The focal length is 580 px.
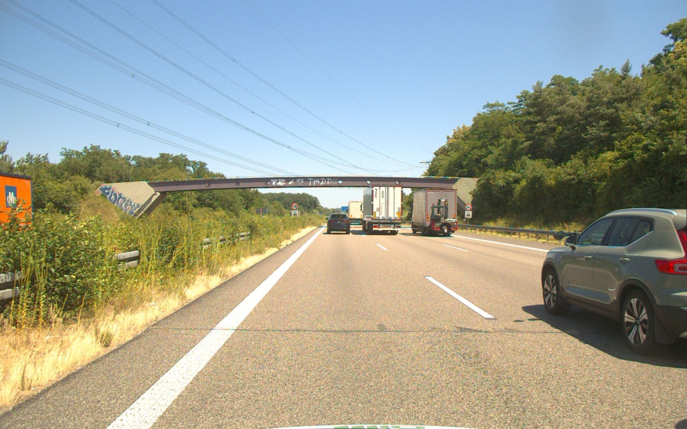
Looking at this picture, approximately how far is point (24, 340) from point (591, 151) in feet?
142

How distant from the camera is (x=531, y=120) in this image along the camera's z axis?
6246 centimetres

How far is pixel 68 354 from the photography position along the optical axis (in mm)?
6006

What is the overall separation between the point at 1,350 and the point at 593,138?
4885 centimetres

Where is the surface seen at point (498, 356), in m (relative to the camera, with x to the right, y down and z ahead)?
(1.67, 1.55, 6.47)

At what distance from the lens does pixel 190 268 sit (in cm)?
1345

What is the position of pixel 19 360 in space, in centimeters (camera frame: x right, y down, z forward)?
(-336, 145, 588)

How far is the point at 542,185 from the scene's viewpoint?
160ft

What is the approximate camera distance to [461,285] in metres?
12.7

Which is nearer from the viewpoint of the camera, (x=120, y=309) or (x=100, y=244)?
(x=120, y=309)

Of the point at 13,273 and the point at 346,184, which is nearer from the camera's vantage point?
the point at 13,273

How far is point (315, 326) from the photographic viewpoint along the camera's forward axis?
8.05 m

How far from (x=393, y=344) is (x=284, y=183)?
240 feet

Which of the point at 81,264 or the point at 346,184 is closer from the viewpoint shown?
the point at 81,264

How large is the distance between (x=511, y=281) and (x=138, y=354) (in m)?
9.50

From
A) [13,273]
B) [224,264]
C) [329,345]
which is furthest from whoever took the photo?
[224,264]

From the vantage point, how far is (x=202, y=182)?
7920 cm

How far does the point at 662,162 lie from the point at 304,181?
176 ft

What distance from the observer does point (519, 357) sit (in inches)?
250

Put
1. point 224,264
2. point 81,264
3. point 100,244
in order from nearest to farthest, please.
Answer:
point 81,264, point 100,244, point 224,264

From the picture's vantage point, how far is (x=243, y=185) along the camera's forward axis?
79.3m

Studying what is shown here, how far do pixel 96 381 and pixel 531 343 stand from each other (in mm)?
4871

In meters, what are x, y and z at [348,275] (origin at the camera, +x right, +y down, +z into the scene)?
(-0.01, 1.56, 14.56)
